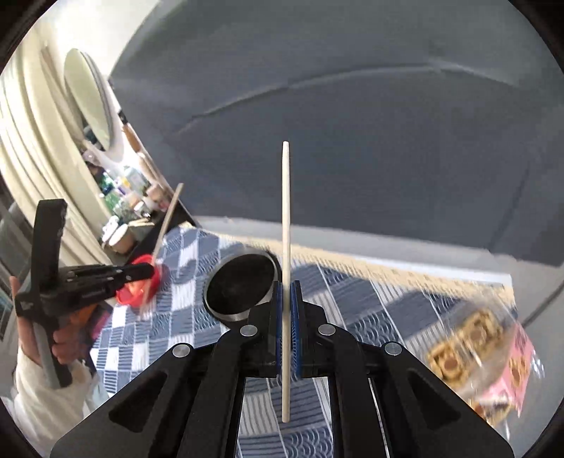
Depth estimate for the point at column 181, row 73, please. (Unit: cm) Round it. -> 31cm.
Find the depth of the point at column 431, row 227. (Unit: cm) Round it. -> 32cm.
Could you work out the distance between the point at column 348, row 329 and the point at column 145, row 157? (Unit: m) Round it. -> 0.78m.
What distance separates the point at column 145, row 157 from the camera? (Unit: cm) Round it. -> 61cm.
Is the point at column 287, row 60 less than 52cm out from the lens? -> Yes.
